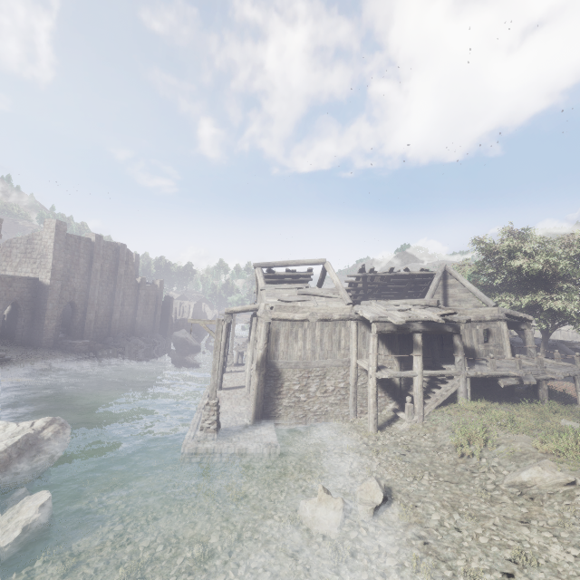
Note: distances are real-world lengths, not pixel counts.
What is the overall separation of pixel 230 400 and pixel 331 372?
21.4ft

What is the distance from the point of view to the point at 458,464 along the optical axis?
10.2 metres

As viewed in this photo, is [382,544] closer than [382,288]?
Yes

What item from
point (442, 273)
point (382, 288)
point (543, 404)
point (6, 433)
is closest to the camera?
point (6, 433)

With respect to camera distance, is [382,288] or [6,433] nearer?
[6,433]

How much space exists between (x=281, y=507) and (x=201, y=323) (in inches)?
295

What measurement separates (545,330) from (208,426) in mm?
24505

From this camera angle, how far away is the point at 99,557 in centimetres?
704

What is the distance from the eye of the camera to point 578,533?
6.51 metres

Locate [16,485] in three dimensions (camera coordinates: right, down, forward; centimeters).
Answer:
(-841, 601, 892)

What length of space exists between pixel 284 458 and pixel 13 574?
8.05 metres

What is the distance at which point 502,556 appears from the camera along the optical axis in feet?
20.4

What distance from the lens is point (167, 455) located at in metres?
12.2

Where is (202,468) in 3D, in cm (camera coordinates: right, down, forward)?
(-340, 693, 1128)

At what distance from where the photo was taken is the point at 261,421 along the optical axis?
571 inches

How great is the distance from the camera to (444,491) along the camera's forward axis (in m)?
8.71

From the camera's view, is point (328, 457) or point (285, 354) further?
point (285, 354)

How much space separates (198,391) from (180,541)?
16.2 m

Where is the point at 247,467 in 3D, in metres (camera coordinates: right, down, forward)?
(-1.64, 6.89, 11.27)

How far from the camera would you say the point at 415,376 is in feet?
45.6

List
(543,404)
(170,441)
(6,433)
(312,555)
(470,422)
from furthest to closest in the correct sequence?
(543,404)
(170,441)
(470,422)
(6,433)
(312,555)

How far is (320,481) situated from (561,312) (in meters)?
23.3

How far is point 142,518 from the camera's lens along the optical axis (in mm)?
8414
